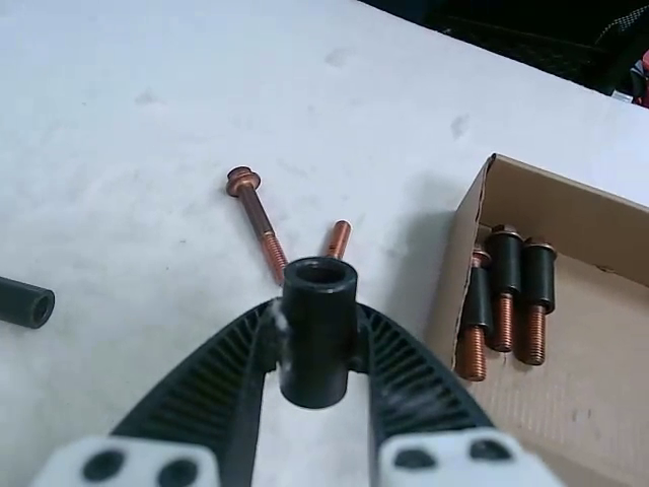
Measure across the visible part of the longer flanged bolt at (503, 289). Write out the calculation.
Physical size ≈ 7.1 cm
Opposite edges: (503, 225), (503, 351)
Size in pixels = 351 − 225 = 126 px
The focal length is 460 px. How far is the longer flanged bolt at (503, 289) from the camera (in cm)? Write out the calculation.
Distance = focal length × physical size / size in pixels = 460 × 7.1 / 126 = 25.9 cm
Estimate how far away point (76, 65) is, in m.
0.31
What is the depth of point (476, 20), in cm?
56.7
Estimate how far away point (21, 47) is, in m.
0.32
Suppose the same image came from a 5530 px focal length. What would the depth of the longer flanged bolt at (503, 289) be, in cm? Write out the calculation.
Distance = focal length × physical size / size in pixels = 5530 × 7.1 / 126 = 311.6 cm
